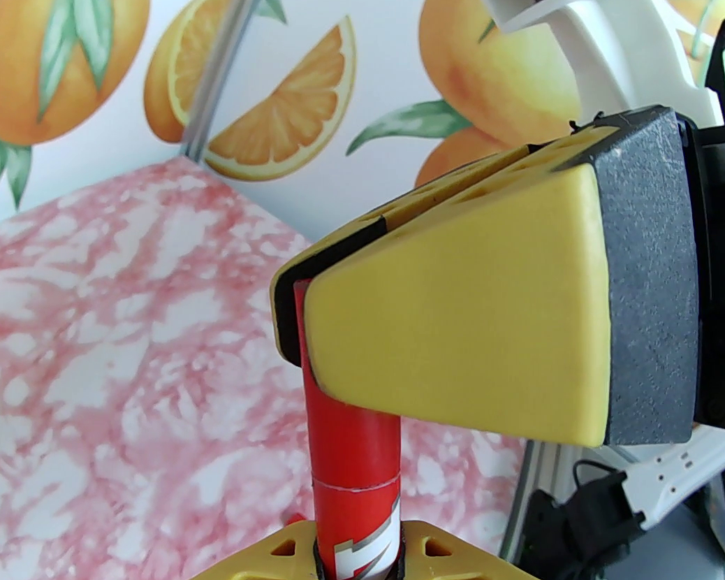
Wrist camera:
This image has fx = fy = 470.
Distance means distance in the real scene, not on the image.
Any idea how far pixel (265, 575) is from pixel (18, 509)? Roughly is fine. ~34 centimeters
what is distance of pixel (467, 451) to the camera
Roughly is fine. Approximately 53 centimeters.
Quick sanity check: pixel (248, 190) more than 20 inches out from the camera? yes
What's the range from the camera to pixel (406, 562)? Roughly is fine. Somewhere near 7 centimeters.
